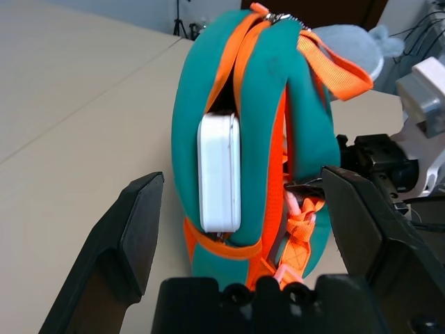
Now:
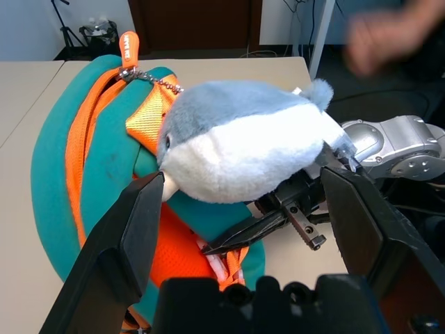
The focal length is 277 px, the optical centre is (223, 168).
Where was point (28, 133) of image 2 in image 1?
[142, 76]
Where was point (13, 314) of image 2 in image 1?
[97, 197]
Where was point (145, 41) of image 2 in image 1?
hidden
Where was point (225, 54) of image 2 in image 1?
hidden
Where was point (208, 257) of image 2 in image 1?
[289, 193]
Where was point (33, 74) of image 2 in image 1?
[157, 37]
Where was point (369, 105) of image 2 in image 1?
out of view
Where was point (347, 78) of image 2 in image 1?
hidden
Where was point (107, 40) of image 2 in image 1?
hidden
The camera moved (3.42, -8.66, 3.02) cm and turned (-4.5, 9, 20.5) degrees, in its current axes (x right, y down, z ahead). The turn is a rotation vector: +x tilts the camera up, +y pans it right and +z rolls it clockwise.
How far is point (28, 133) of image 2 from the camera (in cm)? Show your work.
Match in image 1: (142, 76)
Lens distortion: small
With the camera's turn undone = (142, 76) rotated by (4.5, -9, -20.5) degrees = (55, 90)
Parallax in y = 90 - 133 = -43 px
Pixels from centre = 90 - 168 = -78 px
Depth = (focal length * move down - pixels from centre * move ahead) / parallax = (277 * (-8.66) - (-78) * 3.02) / (-43) = (-2398.82 - (-235.56)) / (-43) = -2163.26 / (-43) = 50.3 cm
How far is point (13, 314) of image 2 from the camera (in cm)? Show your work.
Match in image 1: (97, 197)
Lens distortion: small
With the camera's turn undone = (97, 197) rotated by (4.5, -9, -20.5) degrees = (59, 230)
Parallax in y = 230 - 314 = -84 px
Pixels from centre = 230 - 168 = 62 px
Depth = (focal length * move down - pixels from centre * move ahead) / parallax = (277 * (-8.66) - 62 * 3.02) / (-84) = (-2398.82 - 187.24) / (-84) = -2586.06 / (-84) = 30.8 cm
